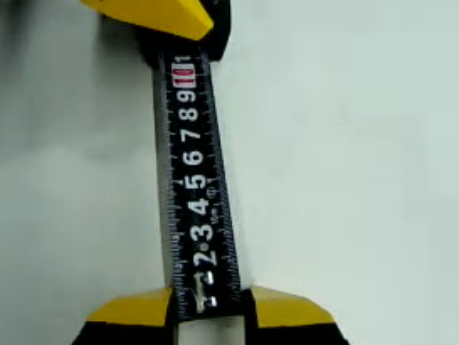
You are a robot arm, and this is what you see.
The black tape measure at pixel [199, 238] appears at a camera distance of 12 cm.
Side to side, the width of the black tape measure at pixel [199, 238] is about 2 cm.
